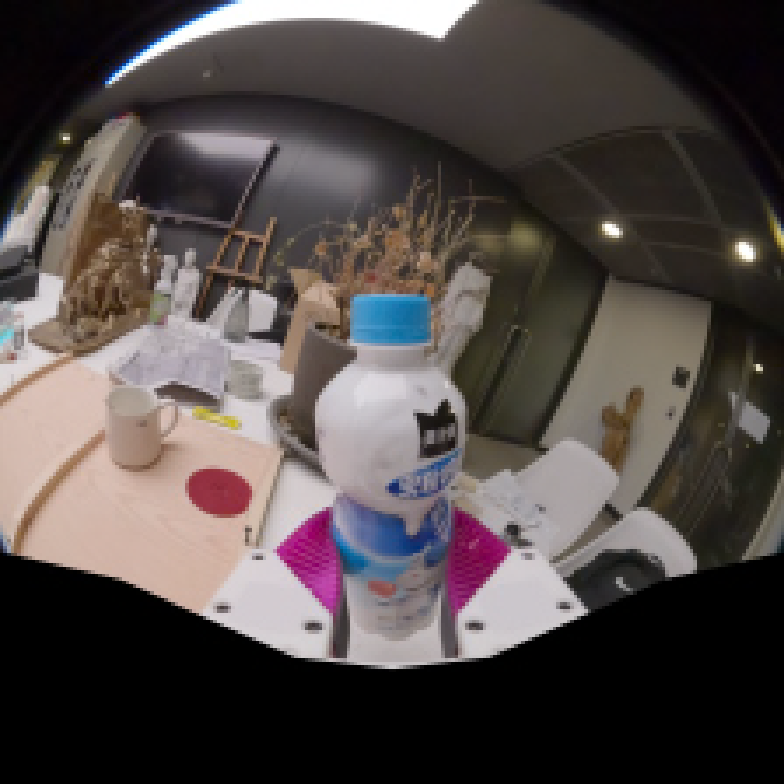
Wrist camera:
A person stands across from the camera looking straight at it. To that person, is the white mug on the right or left side of the white plastic bottle seen at x=390, y=425?
Options: right | left
Answer: right
After mirroring the image horizontally, which of the two has the smaller x coordinate, the white mug or the white plastic bottle seen at x=390, y=425?
Options: the white mug | the white plastic bottle
Answer: the white plastic bottle
Adding atmospheric haze in post, where far objects fade toward gray, which of the white plastic bottle seen at x=390, y=425 or the white mug would fade more toward gray?
Options: the white mug | the white plastic bottle
Answer: the white mug
If a pan meant to centre the red round coaster seen at x=222, y=495 went the right way but far too far, which edge of the view would the red round coaster seen at x=222, y=495 drift toward, left or right?
Options: right | left
Answer: right
Rebuilding this photo as paper cutout layers, should the white plastic bottle seen at x=390, y=425 be placed behind the white mug?
Options: yes | no
Answer: no
If a pan meant to centre the red round coaster seen at x=222, y=495 went the wrong way, which edge of the view would the red round coaster seen at x=222, y=495 drift toward, right or left?
Options: right | left
Answer: left
